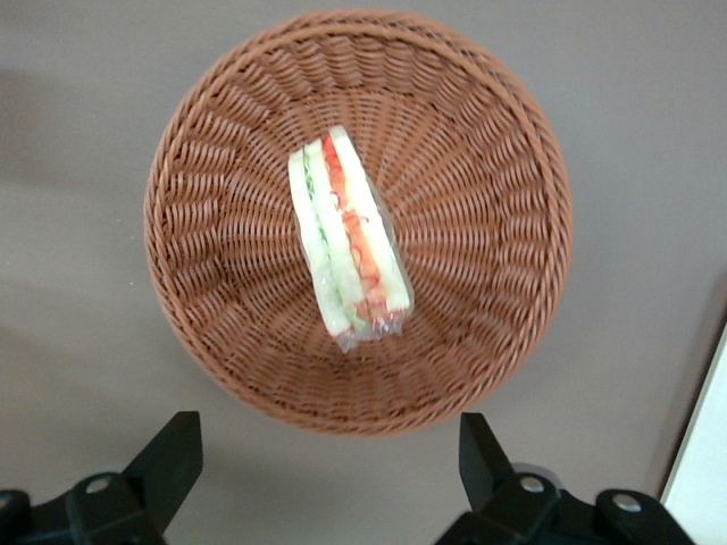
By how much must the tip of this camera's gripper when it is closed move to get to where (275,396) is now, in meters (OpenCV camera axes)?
(-0.056, 0.036, 0.166)

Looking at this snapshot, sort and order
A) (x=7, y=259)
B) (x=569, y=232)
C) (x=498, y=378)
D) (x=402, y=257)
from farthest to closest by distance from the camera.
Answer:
1. (x=7, y=259)
2. (x=402, y=257)
3. (x=498, y=378)
4. (x=569, y=232)

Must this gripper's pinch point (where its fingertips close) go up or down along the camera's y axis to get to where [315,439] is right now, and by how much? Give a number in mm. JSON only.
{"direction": "down", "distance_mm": 90}

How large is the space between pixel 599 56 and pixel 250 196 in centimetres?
28.1

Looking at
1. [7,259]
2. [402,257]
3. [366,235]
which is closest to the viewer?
[366,235]

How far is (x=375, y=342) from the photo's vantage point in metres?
0.354

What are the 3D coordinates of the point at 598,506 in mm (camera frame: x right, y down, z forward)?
(51, 50, 97)

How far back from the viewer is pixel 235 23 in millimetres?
324

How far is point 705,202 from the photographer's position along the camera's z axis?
34.4 cm

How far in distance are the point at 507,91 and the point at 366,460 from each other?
31.5 cm

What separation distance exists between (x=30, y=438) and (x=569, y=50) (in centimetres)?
55.3

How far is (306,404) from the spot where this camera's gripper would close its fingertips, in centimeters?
17.9

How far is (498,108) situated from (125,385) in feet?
1.217

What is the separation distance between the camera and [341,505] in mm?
400

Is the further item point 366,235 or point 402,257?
point 402,257

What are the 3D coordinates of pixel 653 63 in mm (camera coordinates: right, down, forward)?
(213, -160, 326)

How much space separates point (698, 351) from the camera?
368 millimetres

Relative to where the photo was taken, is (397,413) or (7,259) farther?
(7,259)

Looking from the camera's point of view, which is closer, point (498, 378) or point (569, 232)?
point (569, 232)

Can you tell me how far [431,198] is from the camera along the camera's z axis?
0.327 meters

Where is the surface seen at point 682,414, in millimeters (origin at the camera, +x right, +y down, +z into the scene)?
(273, 118, 379)

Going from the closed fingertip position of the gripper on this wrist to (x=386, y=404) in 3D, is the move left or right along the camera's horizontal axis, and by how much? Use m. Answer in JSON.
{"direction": "right", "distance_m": 0.027}

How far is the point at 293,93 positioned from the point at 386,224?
13.1 centimetres

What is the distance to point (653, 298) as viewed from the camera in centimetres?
36.0

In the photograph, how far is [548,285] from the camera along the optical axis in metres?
0.297

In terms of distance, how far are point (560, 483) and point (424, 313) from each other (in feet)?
0.679

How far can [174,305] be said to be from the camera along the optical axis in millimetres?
311
